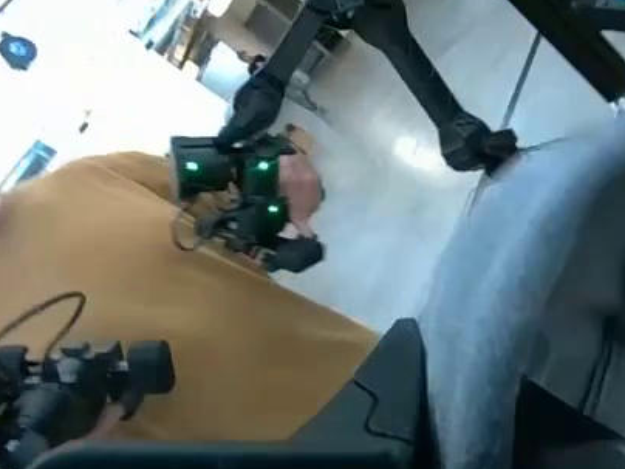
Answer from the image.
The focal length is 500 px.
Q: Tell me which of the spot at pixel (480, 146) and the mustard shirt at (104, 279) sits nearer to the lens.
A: The nearer one is the mustard shirt at (104, 279).
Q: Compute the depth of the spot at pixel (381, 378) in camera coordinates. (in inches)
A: It's roughly 2.9 in from the lens.
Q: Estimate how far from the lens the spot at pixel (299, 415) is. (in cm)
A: Looks like 58.6 cm.
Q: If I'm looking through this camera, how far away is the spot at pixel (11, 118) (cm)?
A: About 425.7 cm.
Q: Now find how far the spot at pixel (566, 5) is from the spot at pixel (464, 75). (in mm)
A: ~3661 mm
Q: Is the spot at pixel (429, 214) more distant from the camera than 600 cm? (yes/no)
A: no
